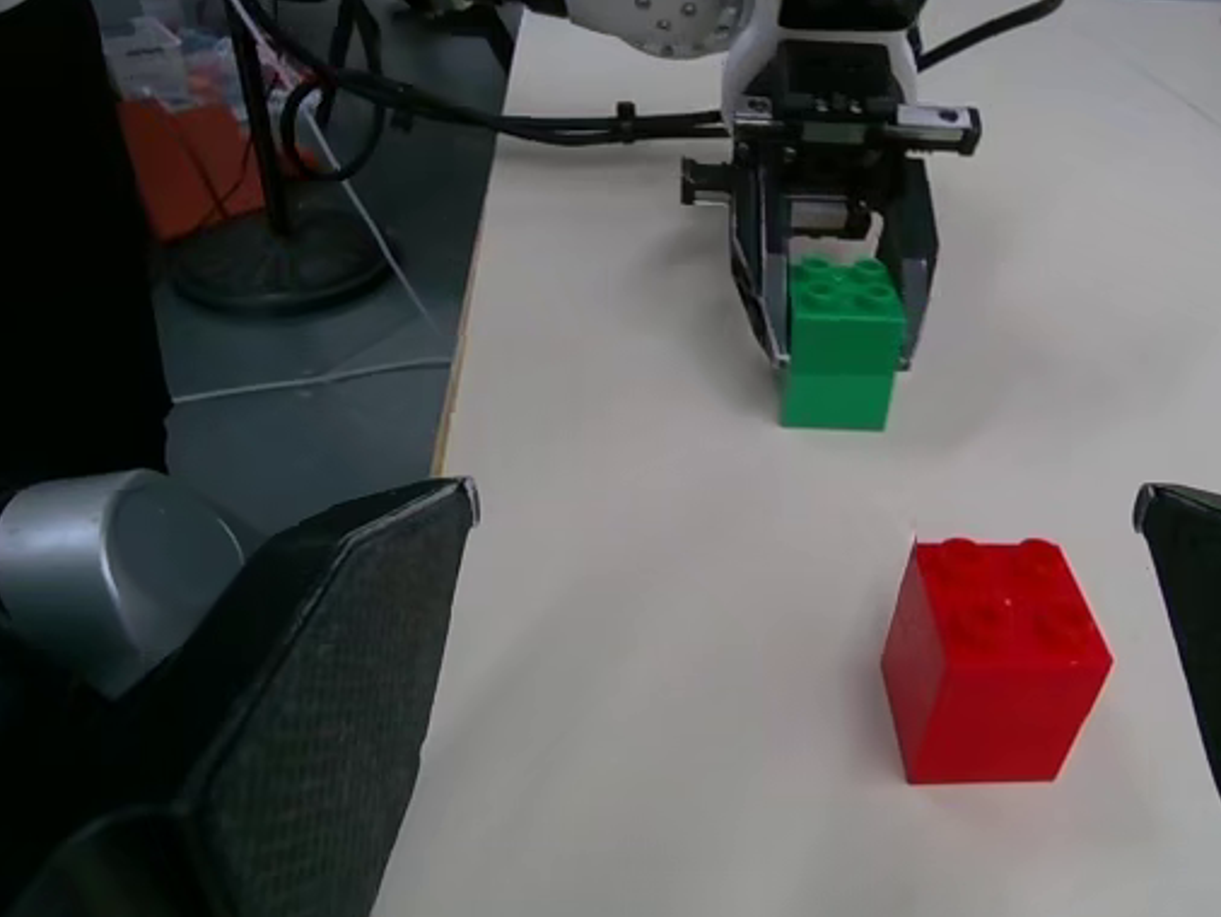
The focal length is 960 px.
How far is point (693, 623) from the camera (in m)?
0.220
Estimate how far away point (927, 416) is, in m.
0.289
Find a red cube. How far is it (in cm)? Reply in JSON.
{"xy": [995, 662], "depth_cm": 16.6}
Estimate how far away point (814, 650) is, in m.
0.216
